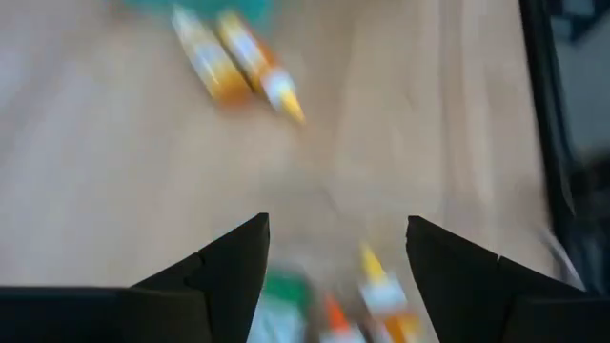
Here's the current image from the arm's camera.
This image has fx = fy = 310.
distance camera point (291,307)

approx. 0.229 m

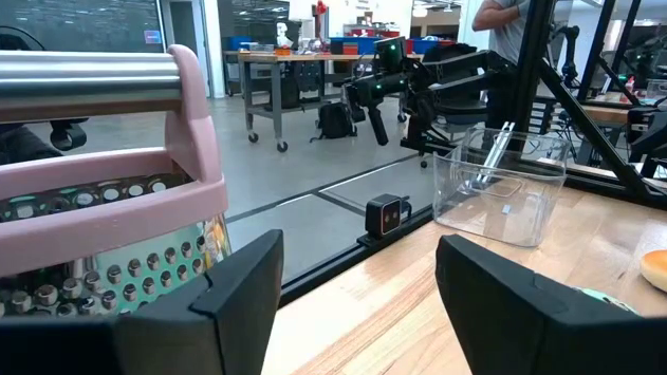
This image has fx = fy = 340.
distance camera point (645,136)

approx. 0.485 m

